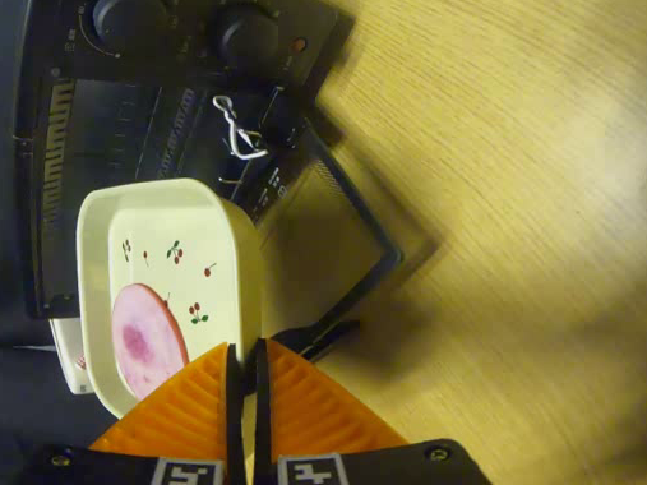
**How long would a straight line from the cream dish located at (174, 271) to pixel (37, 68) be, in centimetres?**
About 13.2 centimetres.

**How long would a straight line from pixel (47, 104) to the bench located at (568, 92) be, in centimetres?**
About 25.7 centimetres.

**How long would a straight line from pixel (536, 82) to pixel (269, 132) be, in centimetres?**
About 15.8 centimetres.

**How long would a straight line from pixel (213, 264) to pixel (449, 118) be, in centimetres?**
About 14.7 centimetres.

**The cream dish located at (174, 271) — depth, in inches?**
The camera is 7.1 inches from the cream dish located at (174, 271).

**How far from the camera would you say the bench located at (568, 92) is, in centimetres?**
15.0 centimetres or so.

